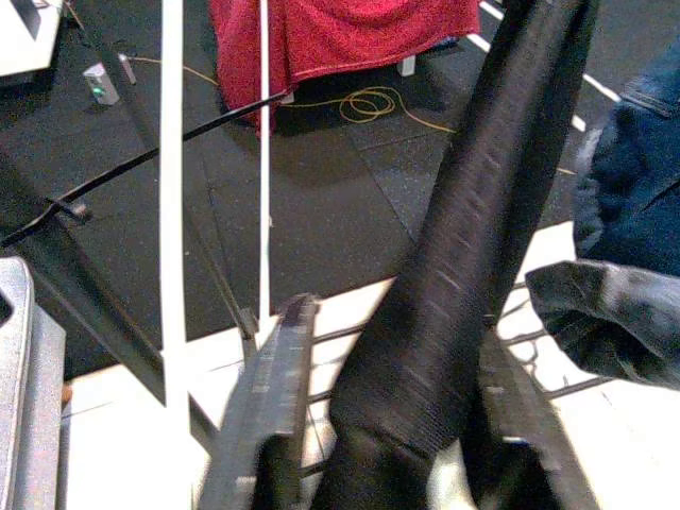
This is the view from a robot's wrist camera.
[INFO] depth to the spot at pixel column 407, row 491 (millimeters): 66
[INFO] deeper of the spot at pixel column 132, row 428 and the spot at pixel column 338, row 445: spot at pixel column 132, row 428
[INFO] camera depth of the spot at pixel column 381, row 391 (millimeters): 69
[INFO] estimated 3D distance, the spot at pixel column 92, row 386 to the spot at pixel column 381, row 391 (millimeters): 949
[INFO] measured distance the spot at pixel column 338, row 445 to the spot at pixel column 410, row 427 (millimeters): 12
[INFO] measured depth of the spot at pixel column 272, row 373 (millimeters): 78
